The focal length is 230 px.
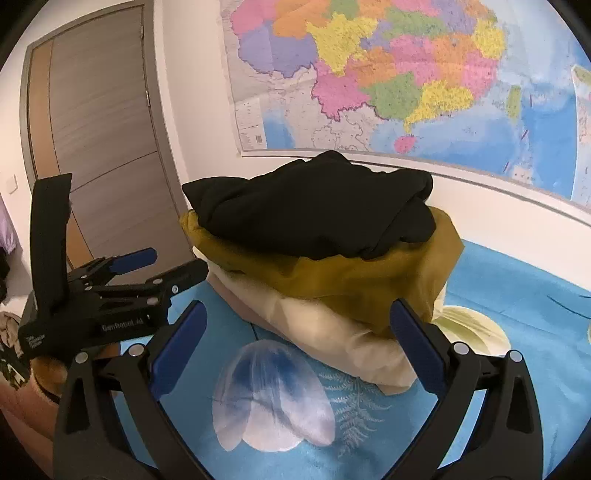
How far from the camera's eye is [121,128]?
86.7 centimetres

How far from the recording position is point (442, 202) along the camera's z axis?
29.9 cm

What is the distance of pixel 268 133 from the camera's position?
523mm

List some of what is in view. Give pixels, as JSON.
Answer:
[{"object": "door", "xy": [103, 129]}]

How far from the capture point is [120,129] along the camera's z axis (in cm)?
86.1

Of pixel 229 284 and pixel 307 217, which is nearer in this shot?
pixel 307 217

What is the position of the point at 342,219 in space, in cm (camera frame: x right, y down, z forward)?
(3.5, -1.5, 17.9)

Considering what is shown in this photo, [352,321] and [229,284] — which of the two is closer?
[352,321]

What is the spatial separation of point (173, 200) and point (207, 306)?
1.142m

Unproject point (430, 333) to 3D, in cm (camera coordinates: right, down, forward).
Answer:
(5.2, 3.8, 7.3)

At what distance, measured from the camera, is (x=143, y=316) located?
0.322ft

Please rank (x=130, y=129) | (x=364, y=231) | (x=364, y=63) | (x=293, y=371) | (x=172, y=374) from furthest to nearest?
(x=130, y=129) > (x=364, y=63) > (x=293, y=371) > (x=364, y=231) > (x=172, y=374)

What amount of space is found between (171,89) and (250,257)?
1.239 m

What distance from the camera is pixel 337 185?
7.85 inches

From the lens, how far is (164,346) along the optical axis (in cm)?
6.7

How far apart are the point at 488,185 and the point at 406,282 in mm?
207

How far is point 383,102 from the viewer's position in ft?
0.956

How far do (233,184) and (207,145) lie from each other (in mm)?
607
